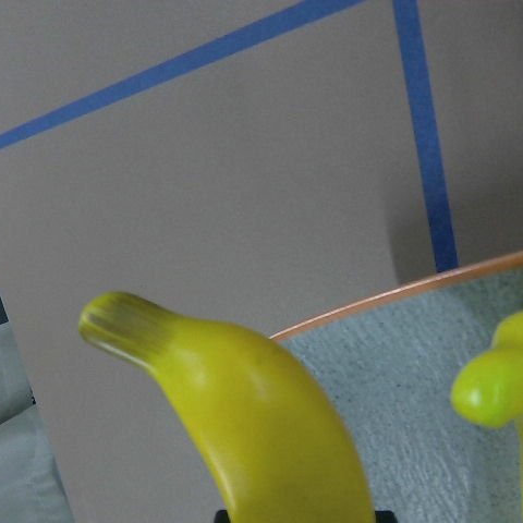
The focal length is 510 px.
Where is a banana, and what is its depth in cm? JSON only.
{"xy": [271, 438], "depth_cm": 12.4}
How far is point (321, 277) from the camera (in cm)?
26.7
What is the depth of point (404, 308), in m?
0.187
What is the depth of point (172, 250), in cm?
32.2
